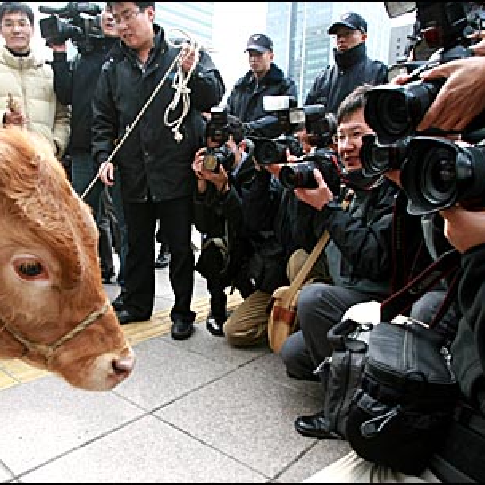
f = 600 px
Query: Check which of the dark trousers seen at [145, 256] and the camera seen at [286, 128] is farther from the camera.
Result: dark trousers
